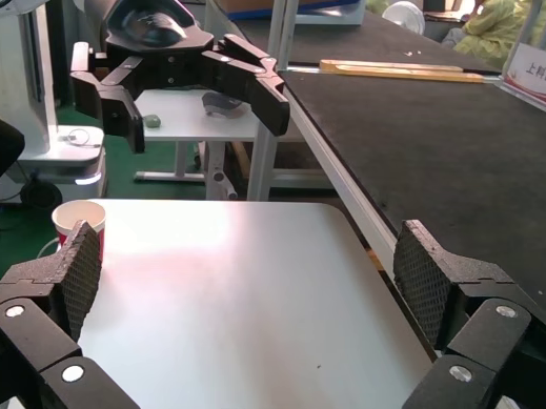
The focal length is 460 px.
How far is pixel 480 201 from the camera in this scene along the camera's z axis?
673 millimetres

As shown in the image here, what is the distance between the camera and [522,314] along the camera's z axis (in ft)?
0.341

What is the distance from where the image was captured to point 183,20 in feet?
1.137

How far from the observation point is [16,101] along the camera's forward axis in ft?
6.463

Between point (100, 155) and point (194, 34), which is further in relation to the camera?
point (100, 155)

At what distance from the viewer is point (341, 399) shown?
2.048 feet

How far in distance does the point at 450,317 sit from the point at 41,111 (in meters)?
2.322

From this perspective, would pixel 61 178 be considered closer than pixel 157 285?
No

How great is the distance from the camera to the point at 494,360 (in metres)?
0.089

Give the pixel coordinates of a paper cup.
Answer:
(79, 218)

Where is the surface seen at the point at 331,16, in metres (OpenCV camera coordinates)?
(0.216, -0.713, 1.776)

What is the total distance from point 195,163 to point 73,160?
79.0 cm

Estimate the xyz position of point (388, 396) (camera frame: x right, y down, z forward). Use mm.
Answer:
(153, 260, 638)

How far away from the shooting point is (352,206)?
0.660m

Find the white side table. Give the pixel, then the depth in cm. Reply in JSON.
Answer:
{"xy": [240, 298], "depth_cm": 76.0}

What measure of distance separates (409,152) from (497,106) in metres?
0.426

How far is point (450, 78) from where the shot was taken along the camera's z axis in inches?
49.39

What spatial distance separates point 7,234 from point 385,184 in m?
1.954
